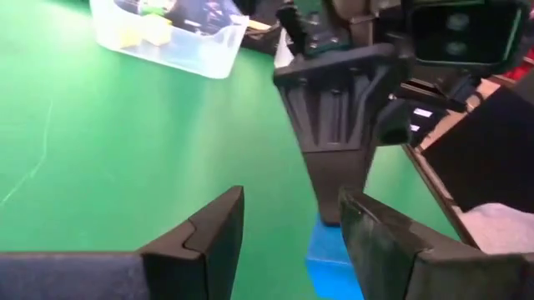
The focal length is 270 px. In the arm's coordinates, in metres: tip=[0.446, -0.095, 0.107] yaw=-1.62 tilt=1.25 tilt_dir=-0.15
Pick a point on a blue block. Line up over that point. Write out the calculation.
Blue block: pixel (329, 260)
Where the gripper would land: below the image
Gap right in the image ≈ 0.020 m
Gap up in the image ≈ -0.016 m (measured in the arm's xy plane; from this camera angle, the point appears above the landing spot)
Image right, in the arm's axes = (cos(yaw), sin(yaw)) = (cos(-1.62), sin(-1.62)) = (-0.049, -0.999)
Image up, in the arm's axes = (-sin(yaw), cos(yaw)) = (0.999, -0.049)
Move = gap right × image right + gap up × image up = 0.020 × (-0.049, -0.999) + (-0.016) × (0.999, -0.049) = (-0.017, -0.019) m
New position = tip + move = (0.446, -0.095) + (-0.017, -0.019) = (0.429, -0.114) m
Length of the move = √((-0.017)² + (-0.019)²) = 0.025 m
Lined up to begin with (within 0.02 m)? 0.025 ≥ 0.02, so no
